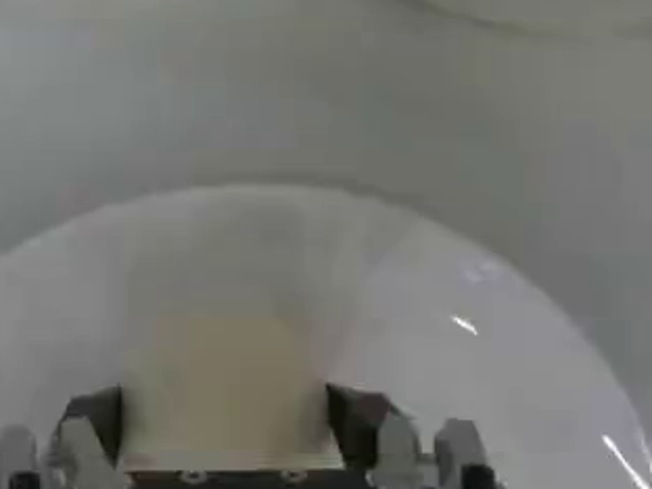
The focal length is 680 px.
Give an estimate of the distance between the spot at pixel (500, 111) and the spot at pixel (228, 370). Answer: I'd say 14.3 cm.
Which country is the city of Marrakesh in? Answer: Morocco
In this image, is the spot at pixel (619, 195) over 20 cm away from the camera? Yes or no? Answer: yes
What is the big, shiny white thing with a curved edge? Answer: It looks like a plate or dish
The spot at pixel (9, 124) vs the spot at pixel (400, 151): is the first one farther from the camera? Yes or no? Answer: no
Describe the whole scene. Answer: A gripper with dark fingertips reaches in from the bottom of the view, with a blurry pale tan block-like object between its fingers. Behind it is a glossy white round surface, like a plate, with a few bright reflections. The background is a plain grey surface, with part of another curved edge at the top right.
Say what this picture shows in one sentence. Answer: A close-up, blurry view of a gripper with a pale tan object between its fingers, over a shiny white round surface that looks like a plate.
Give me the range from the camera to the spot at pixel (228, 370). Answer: The depth is 21.9 cm.
